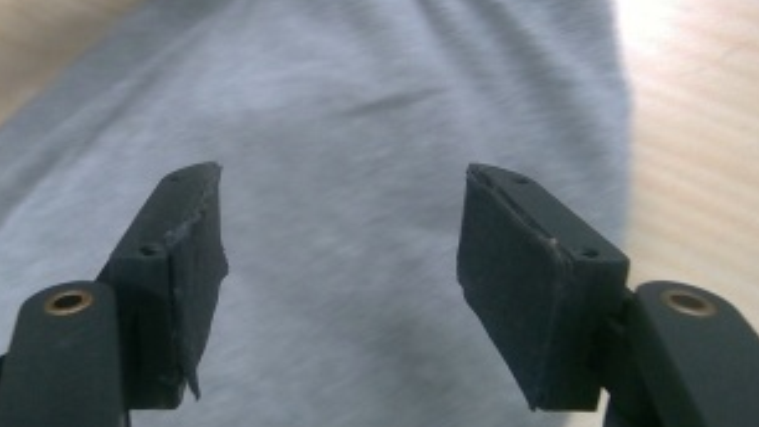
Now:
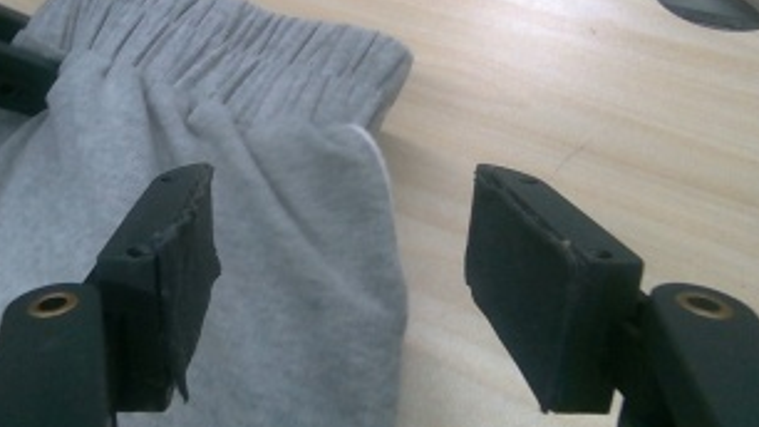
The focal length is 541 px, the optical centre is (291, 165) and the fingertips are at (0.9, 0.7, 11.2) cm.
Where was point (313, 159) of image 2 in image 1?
out of view
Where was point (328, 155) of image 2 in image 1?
out of view
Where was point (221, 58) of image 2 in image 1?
out of view
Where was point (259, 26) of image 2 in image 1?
out of view
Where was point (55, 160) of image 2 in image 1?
out of view
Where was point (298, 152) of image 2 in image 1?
out of view
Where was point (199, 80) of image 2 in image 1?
out of view
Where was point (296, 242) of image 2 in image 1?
[538, 52]
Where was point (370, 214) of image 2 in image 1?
[605, 34]
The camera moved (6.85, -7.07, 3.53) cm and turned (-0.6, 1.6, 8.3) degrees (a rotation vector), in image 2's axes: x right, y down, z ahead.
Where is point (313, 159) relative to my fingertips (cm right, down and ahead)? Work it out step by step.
Same point in image 1: out of view, so can't triangulate
Depth by eye: about 15.7 cm
Right of the camera = (x - centre x) * depth / focal length = (313 - 291) * 15.7 / 541 = 0.6 cm
Down from the camera = (y - centre y) * depth / focal length = (159 - 165) * 15.7 / 541 = -0.2 cm
Offset = (right, down, depth) - fingertips = (0.6, -0.2, 15.7) - (0.9, 0.7, 11.2) = (-0.3, -0.9, 4.5) cm
Between the fingers? no
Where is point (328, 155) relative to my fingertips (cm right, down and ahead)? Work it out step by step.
Same point in image 1: out of view, so can't triangulate
Depth by eye: about 15.5 cm
Right of the camera = (x - centre x) * depth / focal length = (328 - 291) * 15.5 / 541 = 1.1 cm
Down from the camera = (y - centre y) * depth / focal length = (155 - 165) * 15.5 / 541 = -0.3 cm
Offset = (right, down, depth) - fingertips = (1.1, -0.3, 15.5) - (0.9, 0.7, 11.2) = (0.2, -1.0, 4.3) cm
Between the fingers? no
